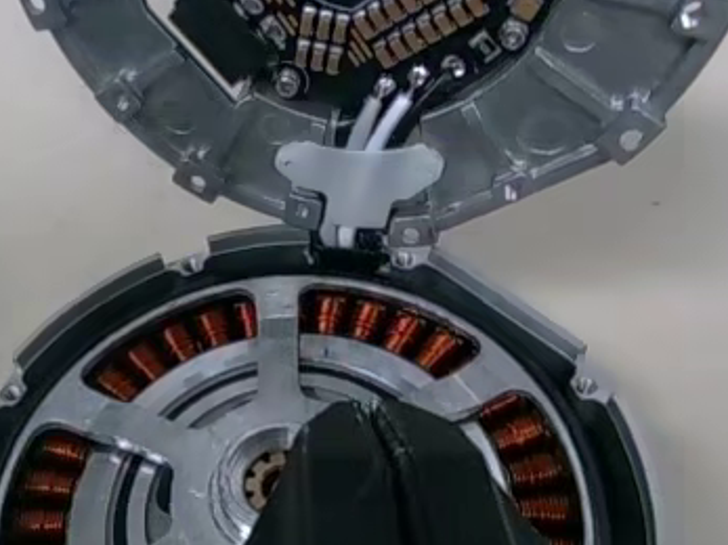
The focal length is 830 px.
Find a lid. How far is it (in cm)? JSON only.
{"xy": [422, 26], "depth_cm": 11.2}
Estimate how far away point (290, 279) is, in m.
0.132
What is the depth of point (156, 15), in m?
0.117
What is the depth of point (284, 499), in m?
0.076
